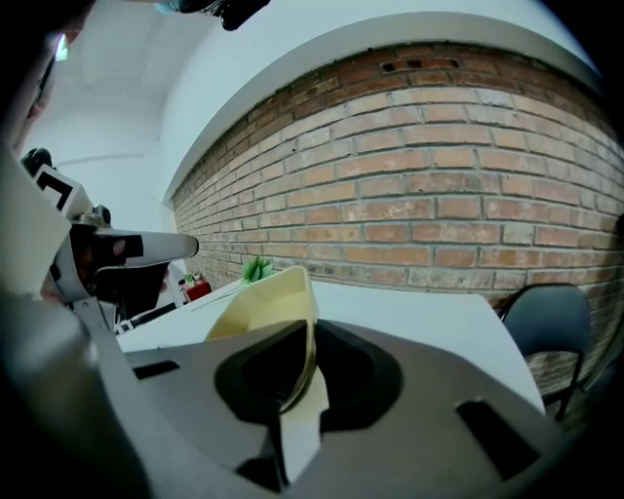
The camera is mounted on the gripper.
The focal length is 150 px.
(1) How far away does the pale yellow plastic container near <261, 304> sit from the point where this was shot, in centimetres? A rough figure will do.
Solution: It's about 19 cm away.
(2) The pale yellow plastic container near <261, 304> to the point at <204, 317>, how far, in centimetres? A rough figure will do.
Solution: roughly 27 cm
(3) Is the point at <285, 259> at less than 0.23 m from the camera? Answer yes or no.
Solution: no
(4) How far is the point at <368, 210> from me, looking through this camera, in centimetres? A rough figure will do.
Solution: It's 36 cm away.
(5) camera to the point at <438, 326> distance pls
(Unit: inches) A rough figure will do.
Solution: Depth: 8 in.
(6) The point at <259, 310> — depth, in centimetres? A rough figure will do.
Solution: I'd say 18 cm.
